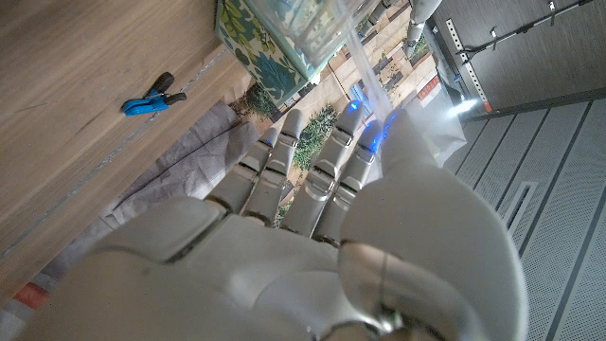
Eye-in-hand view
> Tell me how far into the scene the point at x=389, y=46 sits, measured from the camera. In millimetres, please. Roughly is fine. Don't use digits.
Eight hundred fifty-two millimetres
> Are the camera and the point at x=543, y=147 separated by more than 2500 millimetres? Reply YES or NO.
NO
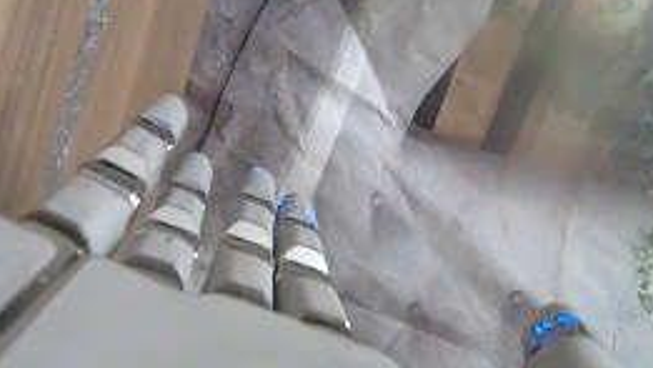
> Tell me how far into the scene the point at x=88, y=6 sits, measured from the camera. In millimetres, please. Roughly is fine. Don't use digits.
Two hundred fifty-two millimetres
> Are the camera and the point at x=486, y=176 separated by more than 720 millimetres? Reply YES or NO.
NO
